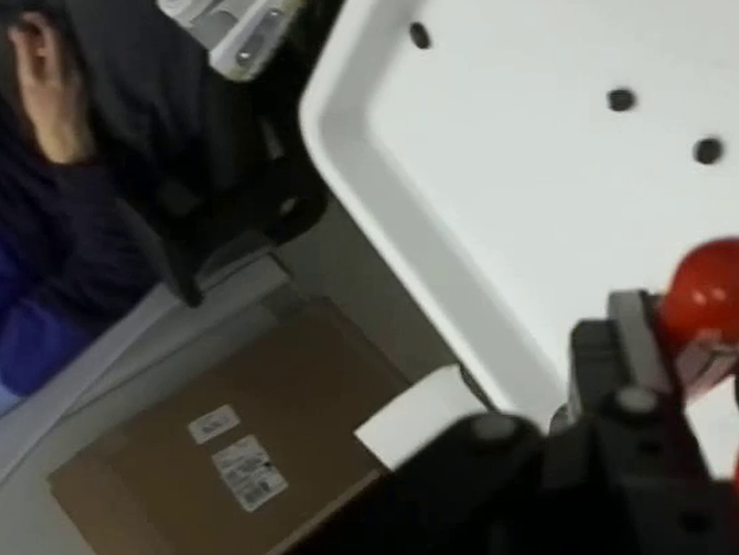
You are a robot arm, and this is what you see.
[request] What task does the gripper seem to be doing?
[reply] Handling a red round object
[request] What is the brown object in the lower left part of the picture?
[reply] A cardboard box
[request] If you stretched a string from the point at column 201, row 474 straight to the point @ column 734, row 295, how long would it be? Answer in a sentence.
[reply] My estimate is 6.1 ft.
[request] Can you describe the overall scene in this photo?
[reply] A dark gripper reaches in from the lower right, with a shiny red round object at its jaws, near a white tray that has a few small dark objects or spots on it. A brown cardboard box with white labels lies at the lower left. Part of a person in dark and blue clothing is visible at the left edge.
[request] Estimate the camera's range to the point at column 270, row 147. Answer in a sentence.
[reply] The point at column 270, row 147 sits about 3.9 ft away.
